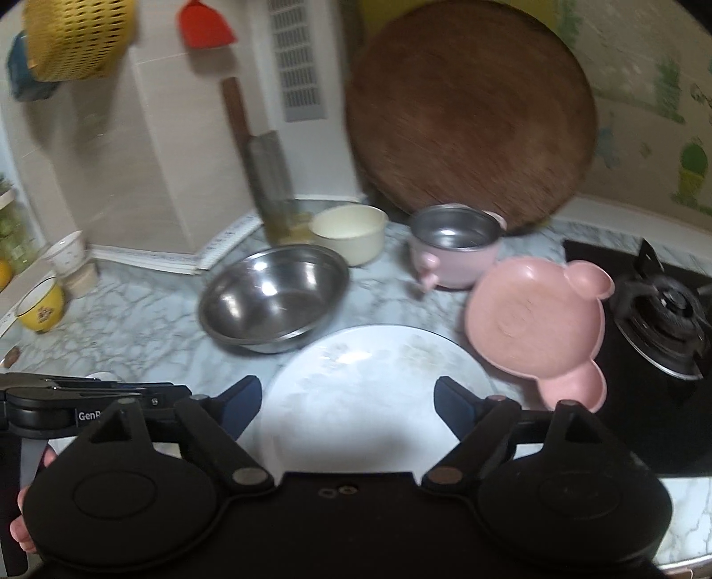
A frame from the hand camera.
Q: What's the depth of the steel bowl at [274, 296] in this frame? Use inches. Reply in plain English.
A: From the lens, the steel bowl at [274, 296] is about 17.8 inches away.
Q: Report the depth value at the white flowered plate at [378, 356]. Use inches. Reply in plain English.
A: The estimated depth of the white flowered plate at [378, 356] from the camera is 12.8 inches.
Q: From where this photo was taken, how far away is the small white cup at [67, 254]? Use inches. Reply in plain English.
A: The small white cup at [67, 254] lies at roughly 19.4 inches from the camera.
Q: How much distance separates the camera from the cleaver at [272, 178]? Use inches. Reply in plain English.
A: The camera is separated from the cleaver at [272, 178] by 20.6 inches.
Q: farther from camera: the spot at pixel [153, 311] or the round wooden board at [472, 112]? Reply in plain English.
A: Out of the spot at pixel [153, 311] and the round wooden board at [472, 112], the one further from the camera is the spot at pixel [153, 311].
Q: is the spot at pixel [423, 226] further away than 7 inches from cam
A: yes
